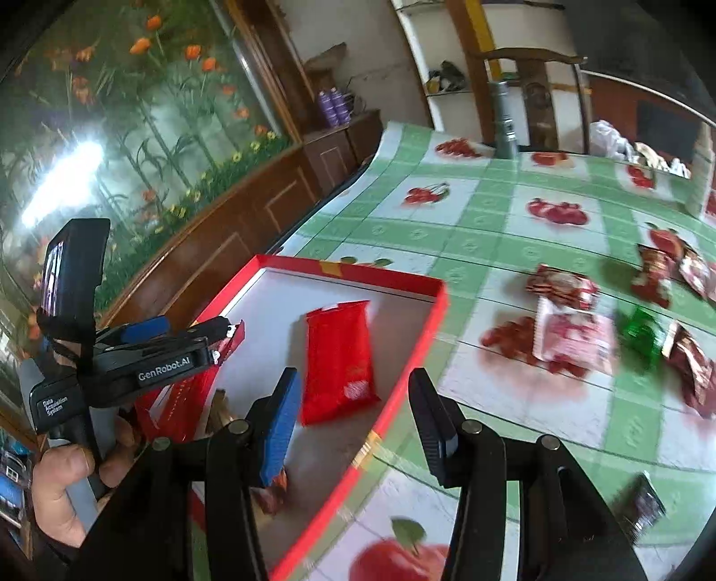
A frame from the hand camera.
Could you estimate how far the point at (458, 338) is from the camera (cm)? -> 20.8
Say which is nearer to the lens: the point at (486, 238) or the point at (291, 106). -> point at (486, 238)
At what distance from the camera does the point at (263, 184) appear (cm)? -> 108.4
Find out if the point at (374, 517) is farther than 6 centimeters from the camera -> Yes
At what distance from the camera does the point at (385, 77) appear (cm)? -> 119.3
